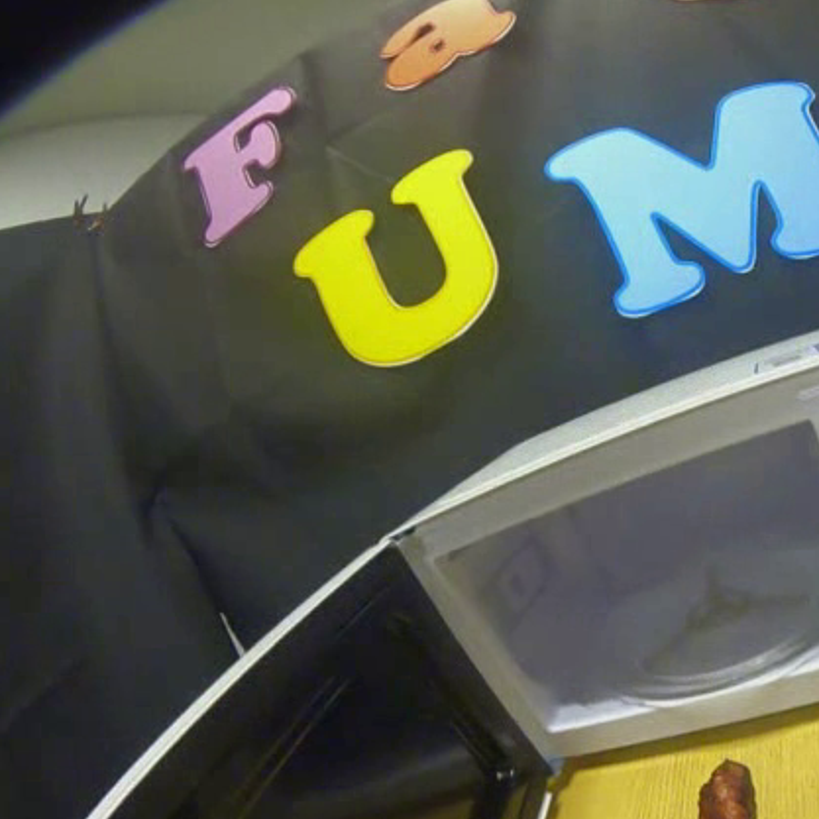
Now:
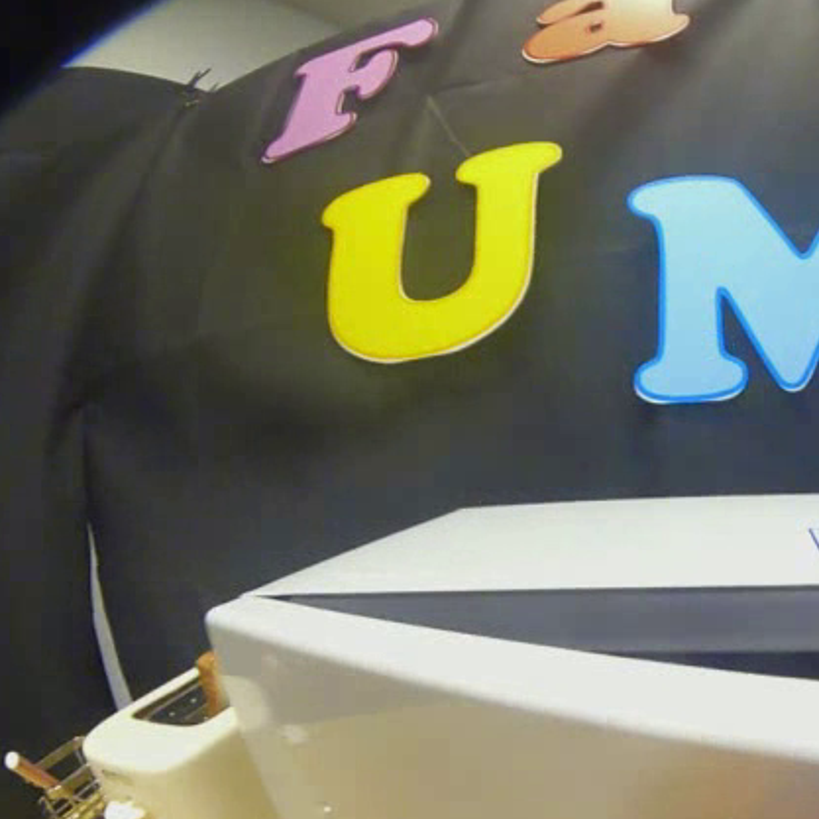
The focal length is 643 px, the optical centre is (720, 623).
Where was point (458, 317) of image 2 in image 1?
[452, 307]
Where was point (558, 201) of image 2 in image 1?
[488, 192]
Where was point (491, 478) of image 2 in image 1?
[531, 418]
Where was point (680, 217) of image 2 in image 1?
[594, 170]
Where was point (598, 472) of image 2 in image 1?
[619, 387]
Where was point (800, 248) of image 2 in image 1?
[702, 162]
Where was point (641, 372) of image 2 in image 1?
[617, 298]
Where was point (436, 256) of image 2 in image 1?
[410, 267]
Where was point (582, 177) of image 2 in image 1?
[498, 167]
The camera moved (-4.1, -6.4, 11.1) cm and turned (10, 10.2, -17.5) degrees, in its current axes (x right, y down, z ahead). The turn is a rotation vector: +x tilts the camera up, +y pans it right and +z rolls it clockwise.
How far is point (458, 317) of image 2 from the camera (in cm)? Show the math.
In image 1: (452, 307)
Lens distortion: too large to triangulate
Estimated depth ≈ 58.4 cm
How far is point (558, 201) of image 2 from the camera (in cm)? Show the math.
In image 1: (488, 192)
Lens distortion: too large to triangulate
Estimated depth ≈ 54.1 cm
